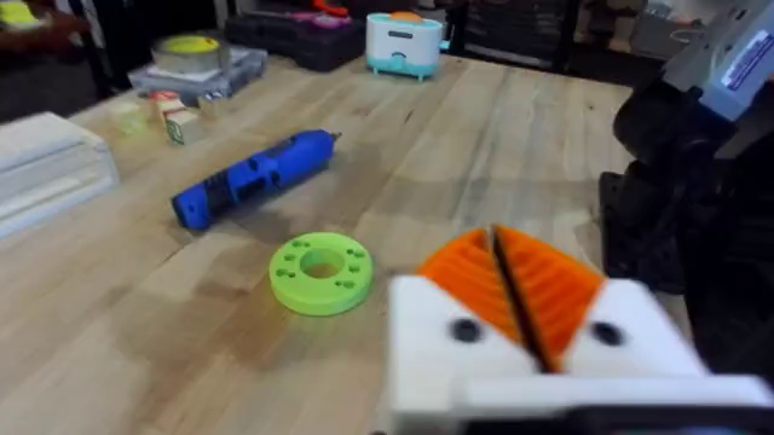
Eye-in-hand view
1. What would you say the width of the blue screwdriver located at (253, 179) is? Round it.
5 centimetres
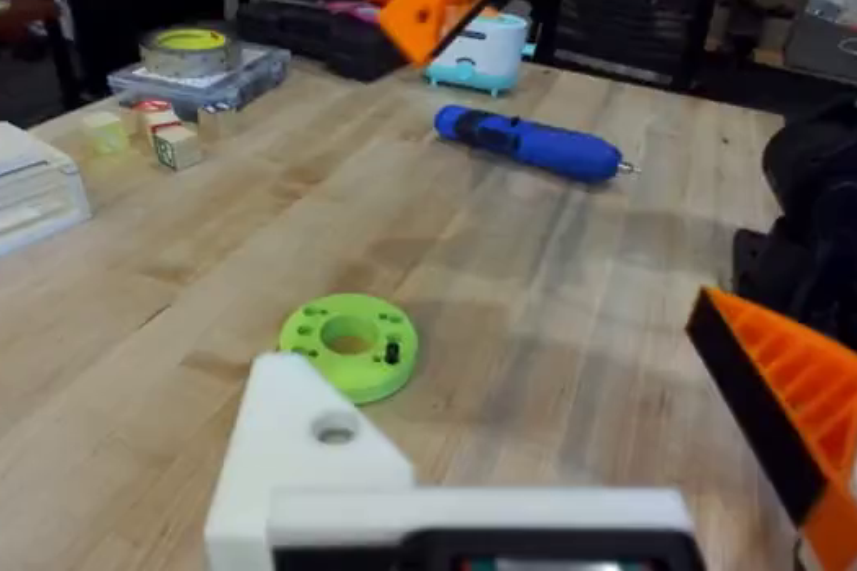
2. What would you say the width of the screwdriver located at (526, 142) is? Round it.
4 centimetres
